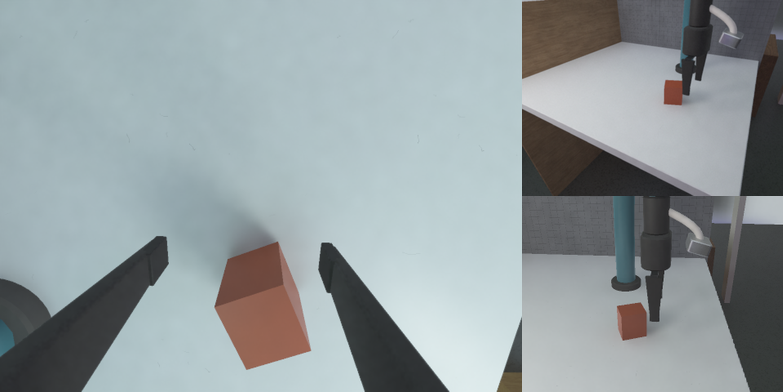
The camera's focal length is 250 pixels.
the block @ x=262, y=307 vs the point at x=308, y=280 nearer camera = the block @ x=262, y=307
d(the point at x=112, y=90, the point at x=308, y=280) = 22 cm
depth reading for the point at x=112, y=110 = 18 cm
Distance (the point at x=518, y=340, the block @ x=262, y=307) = 163 cm
